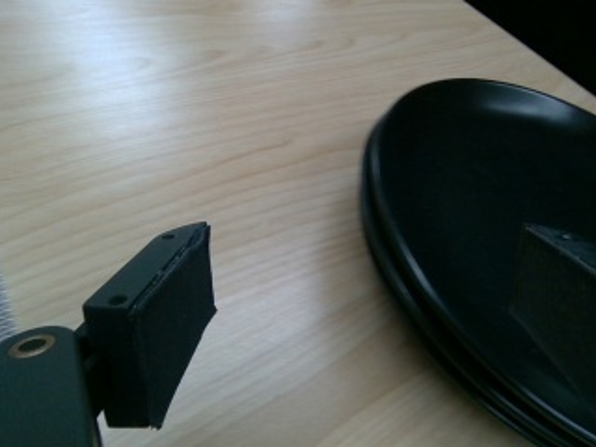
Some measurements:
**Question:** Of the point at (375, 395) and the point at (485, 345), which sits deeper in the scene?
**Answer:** point at (375, 395)

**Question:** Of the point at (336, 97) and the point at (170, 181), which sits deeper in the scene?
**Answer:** point at (336, 97)

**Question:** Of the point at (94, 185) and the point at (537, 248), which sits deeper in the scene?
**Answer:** point at (94, 185)

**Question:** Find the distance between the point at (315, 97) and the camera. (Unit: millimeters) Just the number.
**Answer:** 272

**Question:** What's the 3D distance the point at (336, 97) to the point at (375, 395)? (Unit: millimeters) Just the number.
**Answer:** 196

